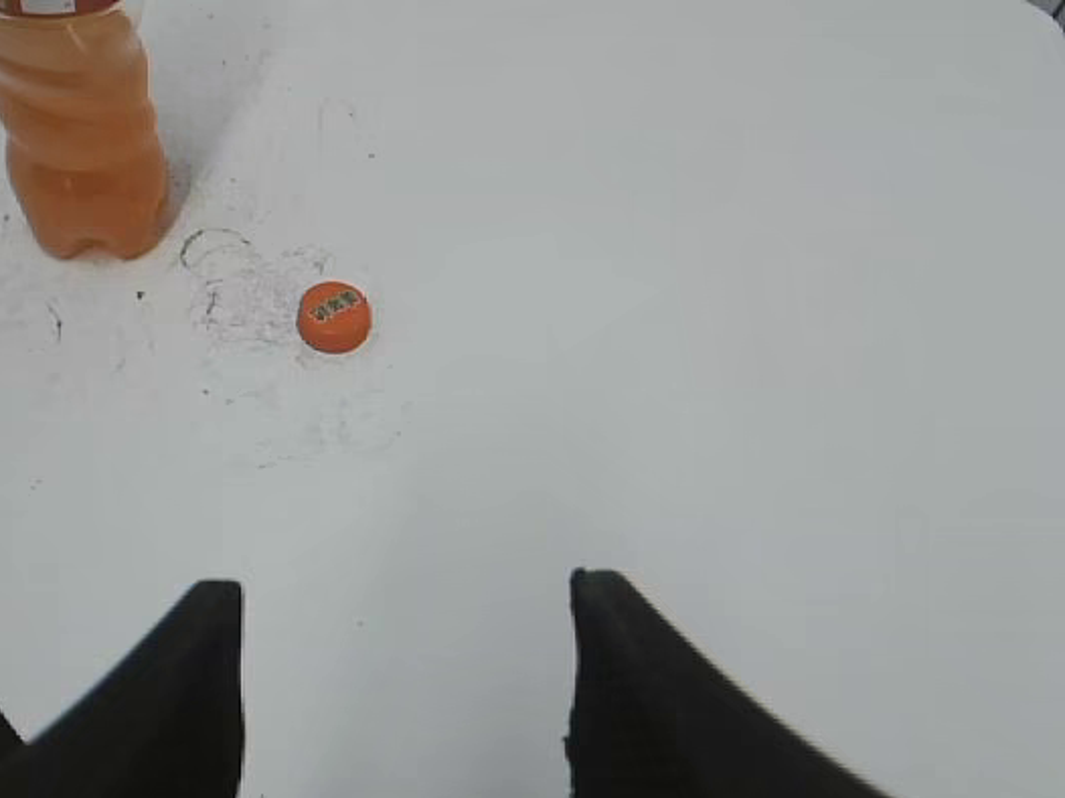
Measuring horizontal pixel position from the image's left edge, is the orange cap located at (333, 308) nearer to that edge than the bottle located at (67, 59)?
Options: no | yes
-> no
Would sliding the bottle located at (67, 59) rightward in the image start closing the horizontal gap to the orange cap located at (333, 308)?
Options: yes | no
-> yes
